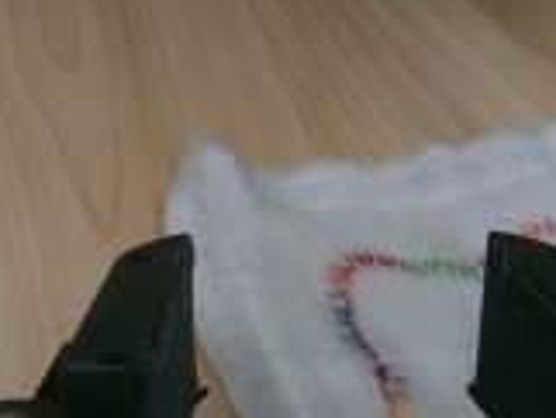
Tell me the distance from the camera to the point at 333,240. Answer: 6.3 inches
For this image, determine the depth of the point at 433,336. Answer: 5.9 inches
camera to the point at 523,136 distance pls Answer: 7.1 inches
